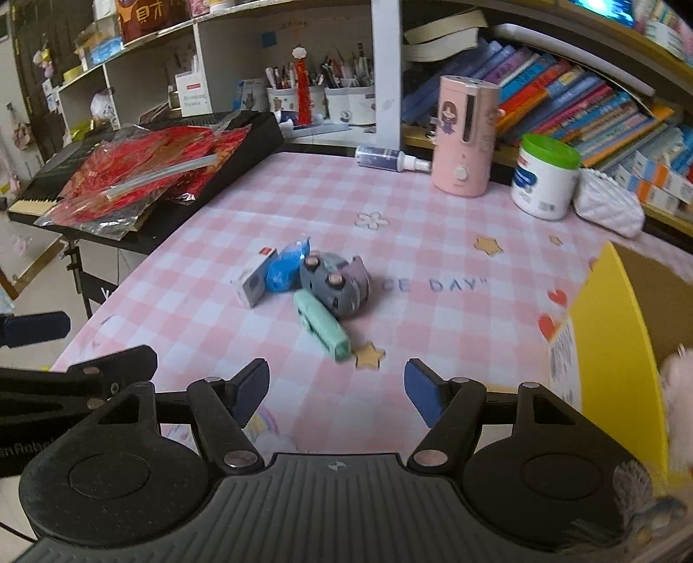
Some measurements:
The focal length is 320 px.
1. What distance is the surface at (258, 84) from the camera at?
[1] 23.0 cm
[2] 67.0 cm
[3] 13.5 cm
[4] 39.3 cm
[2]
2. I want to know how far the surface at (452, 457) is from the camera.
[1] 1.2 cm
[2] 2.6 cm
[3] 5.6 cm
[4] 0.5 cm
[3]
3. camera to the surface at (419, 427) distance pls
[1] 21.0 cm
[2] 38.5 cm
[1]
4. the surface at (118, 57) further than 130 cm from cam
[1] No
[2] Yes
[1]
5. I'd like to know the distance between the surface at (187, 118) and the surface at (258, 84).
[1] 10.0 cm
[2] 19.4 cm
[2]
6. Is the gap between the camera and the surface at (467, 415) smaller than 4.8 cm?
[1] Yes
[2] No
[2]
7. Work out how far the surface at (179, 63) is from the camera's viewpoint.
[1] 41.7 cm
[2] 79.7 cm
[2]
